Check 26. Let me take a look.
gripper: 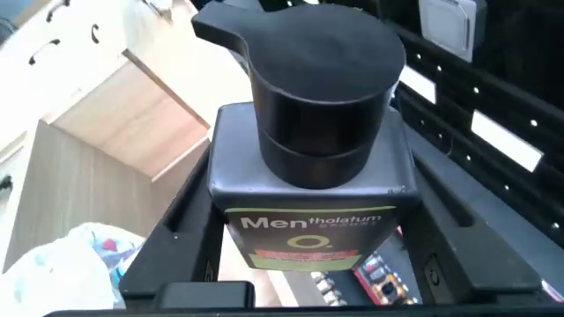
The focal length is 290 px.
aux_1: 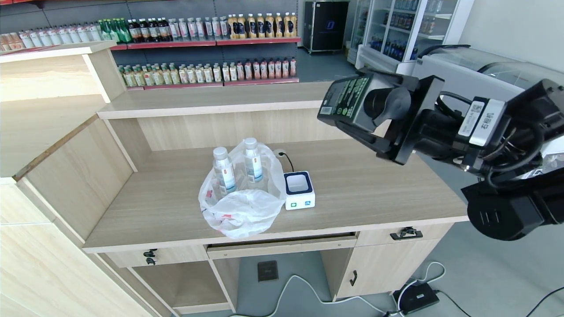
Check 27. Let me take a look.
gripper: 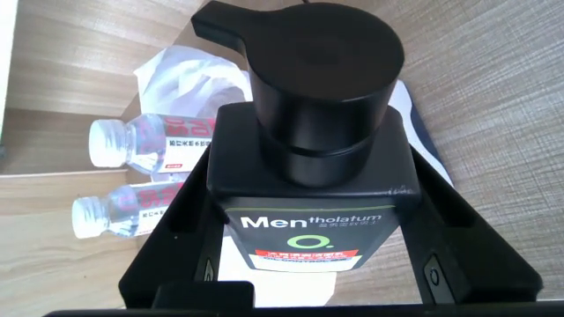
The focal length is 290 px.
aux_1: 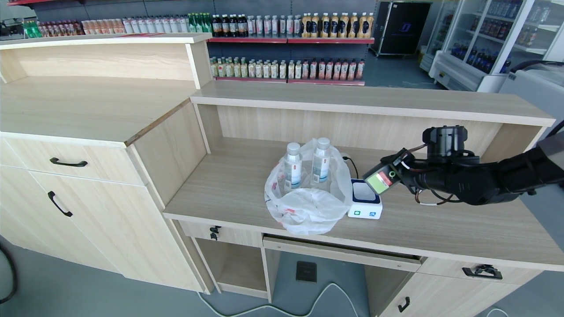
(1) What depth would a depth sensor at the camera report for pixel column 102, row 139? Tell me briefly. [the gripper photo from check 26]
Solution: About 74 cm from the camera.
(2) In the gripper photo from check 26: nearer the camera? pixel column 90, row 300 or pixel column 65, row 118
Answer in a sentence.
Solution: It's pixel column 90, row 300.
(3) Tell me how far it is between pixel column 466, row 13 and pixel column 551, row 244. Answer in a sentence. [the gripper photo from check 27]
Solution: My estimate is 17 cm.
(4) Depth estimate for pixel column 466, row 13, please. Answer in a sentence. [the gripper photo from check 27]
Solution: That's 21 cm.
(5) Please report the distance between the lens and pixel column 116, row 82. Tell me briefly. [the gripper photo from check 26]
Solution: About 67 cm.
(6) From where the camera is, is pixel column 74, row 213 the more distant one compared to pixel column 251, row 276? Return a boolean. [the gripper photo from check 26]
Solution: False
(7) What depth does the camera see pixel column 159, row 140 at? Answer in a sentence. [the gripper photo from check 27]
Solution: Pixel column 159, row 140 sits about 22 cm away.
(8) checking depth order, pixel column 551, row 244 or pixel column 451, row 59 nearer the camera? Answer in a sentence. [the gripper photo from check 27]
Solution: Pixel column 551, row 244 is closer.
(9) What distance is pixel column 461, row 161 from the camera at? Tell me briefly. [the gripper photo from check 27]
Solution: Roughly 21 cm.
